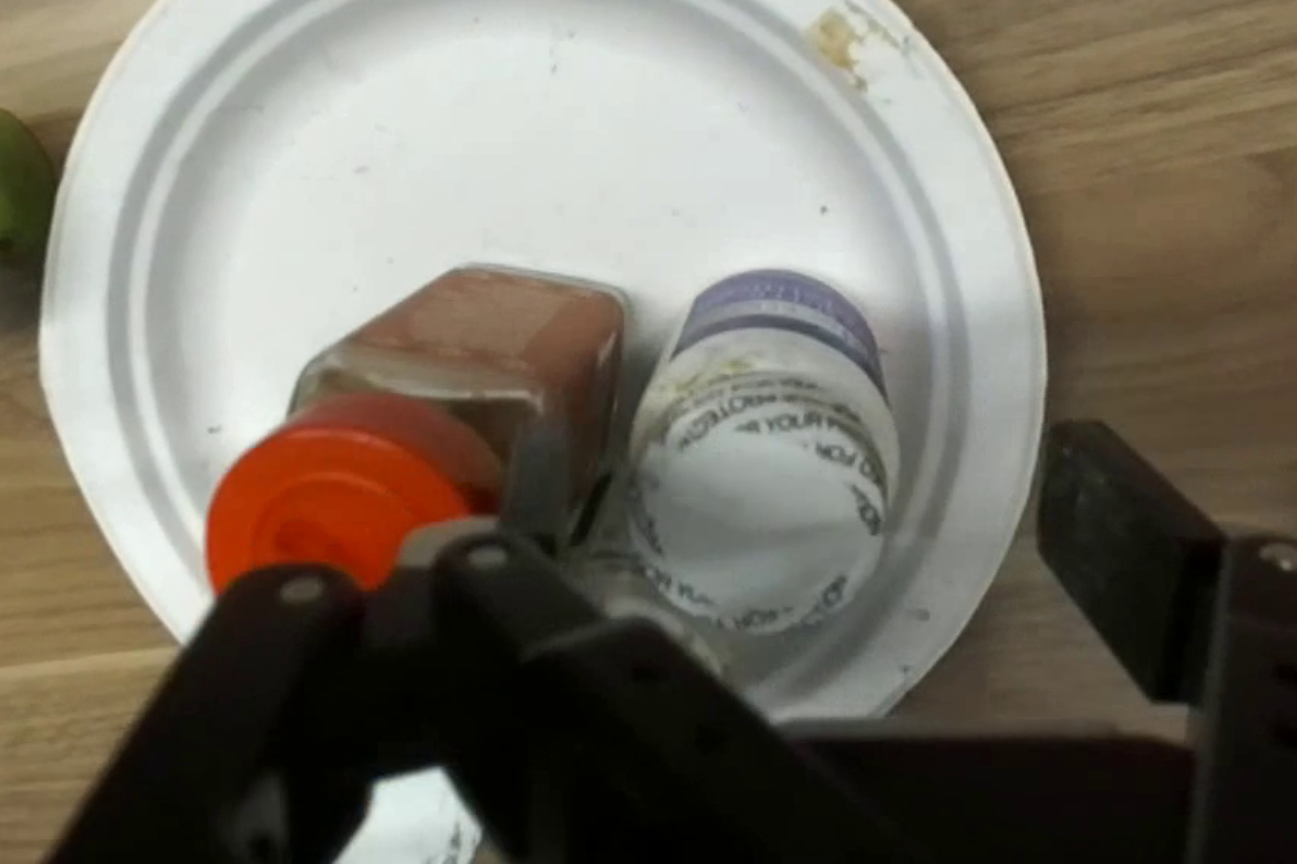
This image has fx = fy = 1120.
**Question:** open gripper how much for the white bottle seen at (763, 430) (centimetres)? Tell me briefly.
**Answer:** Maybe 4.0 centimetres.

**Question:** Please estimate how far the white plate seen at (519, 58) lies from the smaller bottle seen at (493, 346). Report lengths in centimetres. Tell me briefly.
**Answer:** roughly 7.5 centimetres

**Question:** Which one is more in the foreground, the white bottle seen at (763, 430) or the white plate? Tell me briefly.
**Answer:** The white bottle.

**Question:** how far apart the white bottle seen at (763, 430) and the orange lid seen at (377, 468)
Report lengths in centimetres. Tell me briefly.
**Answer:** roughly 5.6 centimetres

